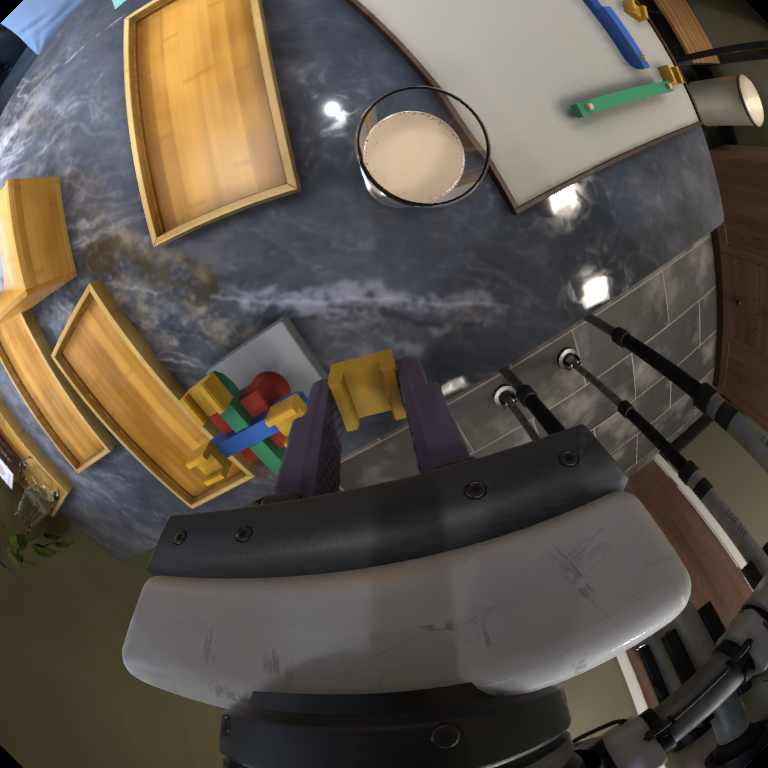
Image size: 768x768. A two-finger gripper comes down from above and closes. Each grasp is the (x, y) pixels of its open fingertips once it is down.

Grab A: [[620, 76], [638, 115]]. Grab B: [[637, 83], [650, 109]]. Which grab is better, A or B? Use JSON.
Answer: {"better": "A", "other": "off_balance"}

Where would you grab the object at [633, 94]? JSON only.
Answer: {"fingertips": [[614, 83], [628, 111]]}

